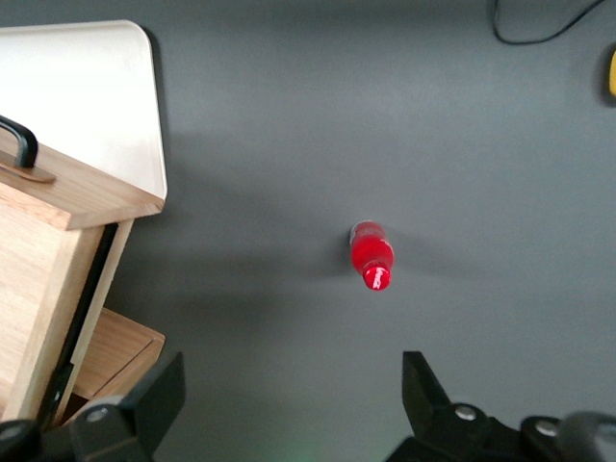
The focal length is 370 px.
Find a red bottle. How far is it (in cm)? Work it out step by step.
Pixel: (372, 258)
Endpoints: (352, 265), (391, 246)
Span in pixels = √((391 − 352)² + (265 − 246)²) = 43 px
Real span ≈ 5.2 cm
Distance = focal length × real span / span in pixels = 370 × 5.2 / 43 = 44.7 cm
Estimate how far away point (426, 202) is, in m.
0.547
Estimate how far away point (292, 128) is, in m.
0.539
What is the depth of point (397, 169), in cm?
54.0
